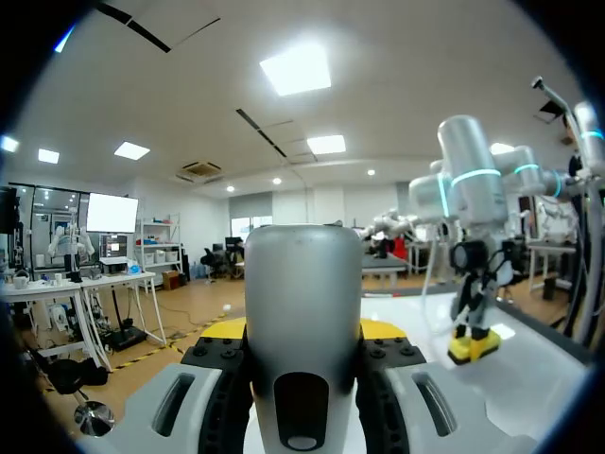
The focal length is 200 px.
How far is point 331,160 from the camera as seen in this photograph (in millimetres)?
3938

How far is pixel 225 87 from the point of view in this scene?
1612mm

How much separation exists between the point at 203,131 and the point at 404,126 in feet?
9.916

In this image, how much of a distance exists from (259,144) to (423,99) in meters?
2.627

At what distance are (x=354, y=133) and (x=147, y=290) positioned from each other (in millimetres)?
4941

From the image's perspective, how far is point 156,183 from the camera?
372.7 centimetres

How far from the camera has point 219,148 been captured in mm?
3022

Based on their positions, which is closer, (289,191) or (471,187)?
(471,187)

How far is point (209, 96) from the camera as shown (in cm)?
168.2

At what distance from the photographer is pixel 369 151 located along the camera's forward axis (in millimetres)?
3506

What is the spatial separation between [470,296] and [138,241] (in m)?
4.837

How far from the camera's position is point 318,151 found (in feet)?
11.525

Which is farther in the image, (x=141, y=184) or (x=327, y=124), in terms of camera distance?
(x=141, y=184)

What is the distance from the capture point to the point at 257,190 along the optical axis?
5.318 metres

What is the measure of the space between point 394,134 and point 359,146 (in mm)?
712

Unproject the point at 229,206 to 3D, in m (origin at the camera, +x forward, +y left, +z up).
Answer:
(5.757, 2.380, 0.841)

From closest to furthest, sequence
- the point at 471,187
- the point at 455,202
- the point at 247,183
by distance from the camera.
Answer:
1. the point at 471,187
2. the point at 455,202
3. the point at 247,183

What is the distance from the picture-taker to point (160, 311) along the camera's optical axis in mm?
2206

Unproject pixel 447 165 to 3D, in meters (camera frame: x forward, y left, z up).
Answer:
(0.272, -0.245, 0.121)

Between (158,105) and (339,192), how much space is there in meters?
4.385

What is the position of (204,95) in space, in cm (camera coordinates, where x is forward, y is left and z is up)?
(164.4, 116.5, 158.1)

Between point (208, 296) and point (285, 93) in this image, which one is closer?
point (285, 93)

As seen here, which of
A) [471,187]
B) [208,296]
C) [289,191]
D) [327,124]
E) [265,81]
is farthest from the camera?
[289,191]
